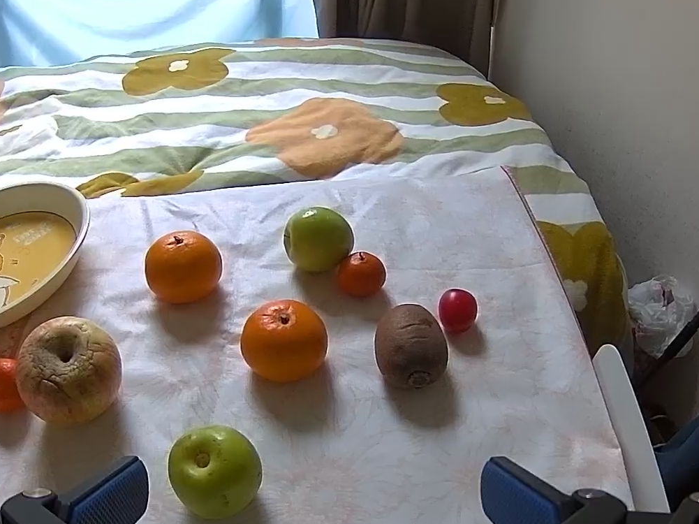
Pretend the robot grabs the white fruit bowl at (7, 250) and brings it to the kiwi. Does the gripper carry it left or right in the frame? right
From what you can see, is the kiwi narrow enough to fit between fingers opened to 0.022m? (Y/N) N
As the frame is displayed, does the kiwi sit down or up from the white fruit bowl at (7, 250)? down
